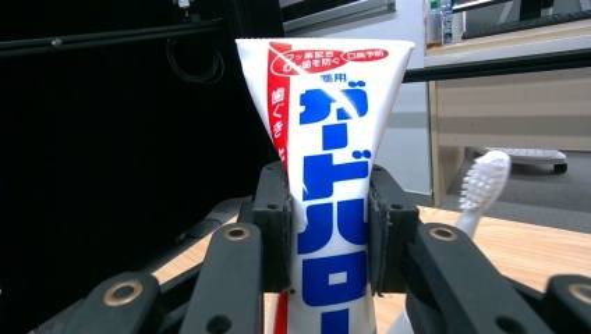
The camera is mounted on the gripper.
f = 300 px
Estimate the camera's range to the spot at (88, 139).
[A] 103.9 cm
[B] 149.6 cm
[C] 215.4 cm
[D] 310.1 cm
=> A
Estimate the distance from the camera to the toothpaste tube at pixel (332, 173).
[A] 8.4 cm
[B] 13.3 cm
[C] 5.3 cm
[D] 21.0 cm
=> A
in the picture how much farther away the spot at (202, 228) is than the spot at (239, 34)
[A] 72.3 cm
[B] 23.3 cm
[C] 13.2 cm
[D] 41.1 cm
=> B
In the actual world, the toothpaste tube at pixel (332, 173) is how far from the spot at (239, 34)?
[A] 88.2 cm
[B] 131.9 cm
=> B
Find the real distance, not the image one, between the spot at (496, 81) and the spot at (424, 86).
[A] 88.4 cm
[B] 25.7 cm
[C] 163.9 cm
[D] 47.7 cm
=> B
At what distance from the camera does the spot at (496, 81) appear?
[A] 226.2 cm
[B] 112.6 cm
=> B
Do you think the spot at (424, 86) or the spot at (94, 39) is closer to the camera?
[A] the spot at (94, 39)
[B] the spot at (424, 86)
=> A
